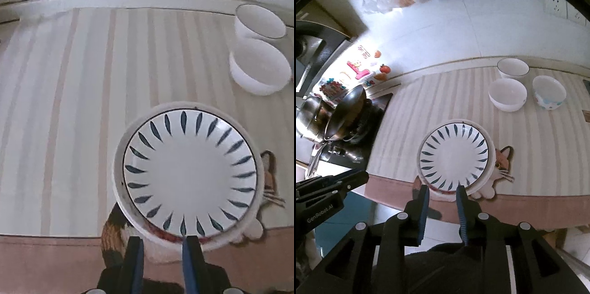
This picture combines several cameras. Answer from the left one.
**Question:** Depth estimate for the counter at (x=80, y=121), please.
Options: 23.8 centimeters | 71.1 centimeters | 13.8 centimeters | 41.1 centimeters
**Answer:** 41.1 centimeters

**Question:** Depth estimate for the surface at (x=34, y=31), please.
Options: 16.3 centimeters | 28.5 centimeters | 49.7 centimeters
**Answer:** 49.7 centimeters

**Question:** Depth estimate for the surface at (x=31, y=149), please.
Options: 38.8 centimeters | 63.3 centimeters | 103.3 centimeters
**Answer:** 38.8 centimeters

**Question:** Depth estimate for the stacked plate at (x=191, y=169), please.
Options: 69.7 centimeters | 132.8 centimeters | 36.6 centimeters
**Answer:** 36.6 centimeters

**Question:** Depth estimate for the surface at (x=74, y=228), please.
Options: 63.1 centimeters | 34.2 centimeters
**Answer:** 34.2 centimeters

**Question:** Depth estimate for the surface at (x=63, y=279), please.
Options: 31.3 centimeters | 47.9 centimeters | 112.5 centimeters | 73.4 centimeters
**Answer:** 31.3 centimeters

